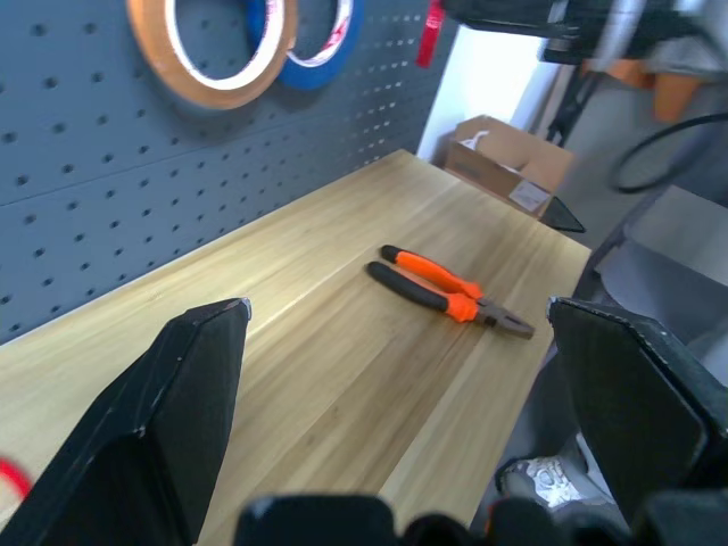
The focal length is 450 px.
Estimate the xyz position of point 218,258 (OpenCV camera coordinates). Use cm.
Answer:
(-12.5, -1.5, 38.5)

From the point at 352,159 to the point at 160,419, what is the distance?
50.2 centimetres

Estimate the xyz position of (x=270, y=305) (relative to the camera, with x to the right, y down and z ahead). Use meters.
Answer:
(-0.075, 0.024, 0.359)

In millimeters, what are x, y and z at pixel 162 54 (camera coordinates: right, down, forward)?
(-105, -116, 229)

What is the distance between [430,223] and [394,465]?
29.8 cm

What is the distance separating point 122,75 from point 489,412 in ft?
1.07

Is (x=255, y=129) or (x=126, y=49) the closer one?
(x=126, y=49)

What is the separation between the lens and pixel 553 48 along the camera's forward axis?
0.911 ft

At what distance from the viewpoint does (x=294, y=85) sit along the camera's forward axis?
338mm

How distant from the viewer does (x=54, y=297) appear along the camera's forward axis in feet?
0.96

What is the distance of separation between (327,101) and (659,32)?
0.27m

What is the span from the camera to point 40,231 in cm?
26.0

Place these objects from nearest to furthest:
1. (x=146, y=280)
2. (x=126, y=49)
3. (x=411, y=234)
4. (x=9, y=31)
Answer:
(x=9, y=31) → (x=126, y=49) → (x=146, y=280) → (x=411, y=234)

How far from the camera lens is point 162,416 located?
62 mm

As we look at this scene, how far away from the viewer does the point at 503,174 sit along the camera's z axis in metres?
1.02

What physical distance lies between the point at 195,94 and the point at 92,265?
0.14 meters

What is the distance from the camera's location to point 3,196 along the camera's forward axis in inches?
9.14

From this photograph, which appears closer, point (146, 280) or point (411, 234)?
point (146, 280)

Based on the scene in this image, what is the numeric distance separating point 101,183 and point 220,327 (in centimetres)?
24.3

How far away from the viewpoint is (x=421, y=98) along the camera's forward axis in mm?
608

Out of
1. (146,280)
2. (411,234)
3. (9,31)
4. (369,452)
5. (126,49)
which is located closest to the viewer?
(9,31)

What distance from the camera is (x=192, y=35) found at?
0.886ft

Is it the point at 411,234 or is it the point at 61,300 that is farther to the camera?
the point at 411,234
